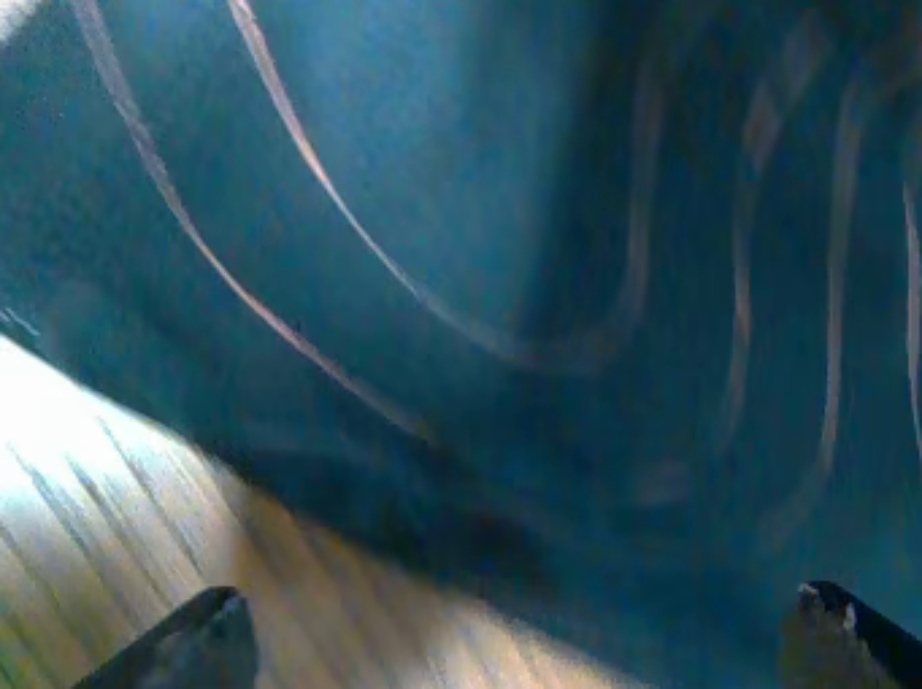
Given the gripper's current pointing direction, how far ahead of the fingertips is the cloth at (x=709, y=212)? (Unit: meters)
Estimated 0.048 meters.
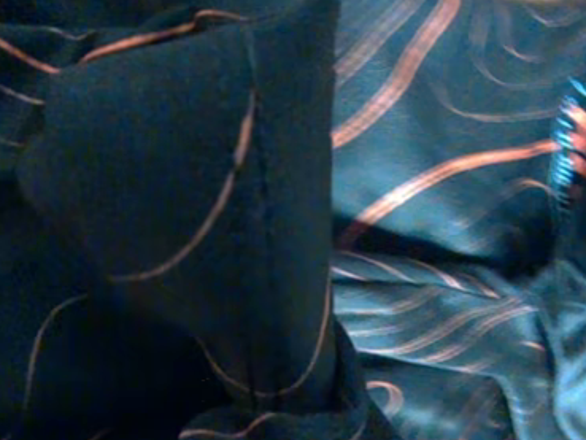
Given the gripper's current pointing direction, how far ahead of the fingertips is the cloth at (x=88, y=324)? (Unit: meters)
Estimated 0.016 meters.
